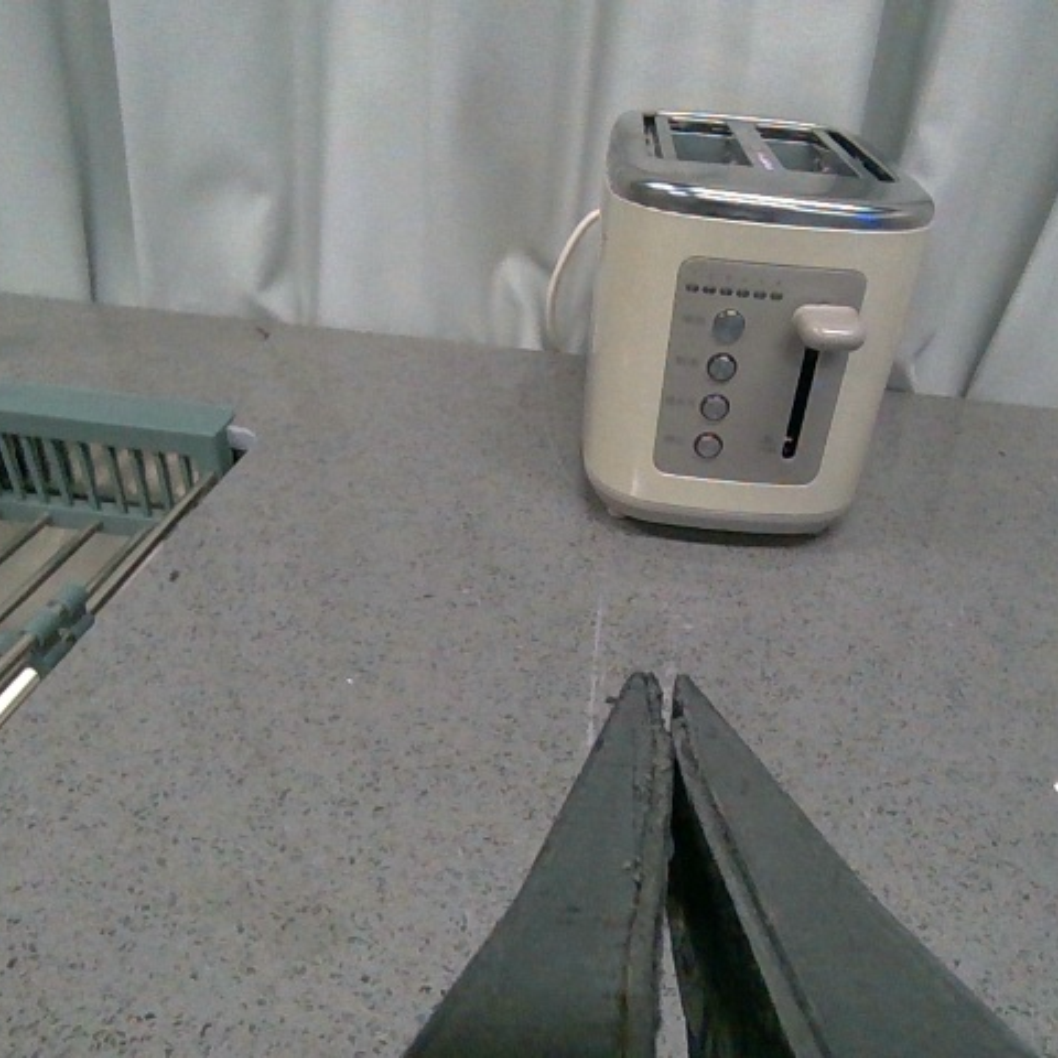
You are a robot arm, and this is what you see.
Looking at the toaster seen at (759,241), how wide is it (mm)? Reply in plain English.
To fit around the toaster seen at (759,241), the fingers should spread 145 millimeters.

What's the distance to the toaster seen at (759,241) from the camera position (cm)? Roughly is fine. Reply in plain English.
From the lens, the toaster seen at (759,241) is about 38 centimeters away.

